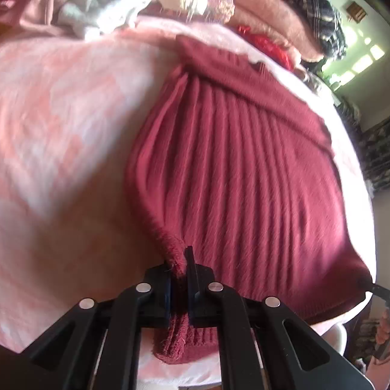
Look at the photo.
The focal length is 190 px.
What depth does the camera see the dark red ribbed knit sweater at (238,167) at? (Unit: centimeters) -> 21.4 centimeters.
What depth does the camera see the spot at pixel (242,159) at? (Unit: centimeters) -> 22.3 centimeters.
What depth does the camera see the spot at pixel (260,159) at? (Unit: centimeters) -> 23.7 centimeters.
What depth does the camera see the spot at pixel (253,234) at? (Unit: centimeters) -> 18.9 centimeters.
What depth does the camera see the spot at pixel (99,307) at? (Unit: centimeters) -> 5.6 centimeters.
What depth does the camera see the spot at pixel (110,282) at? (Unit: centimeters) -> 14.4 centimeters.
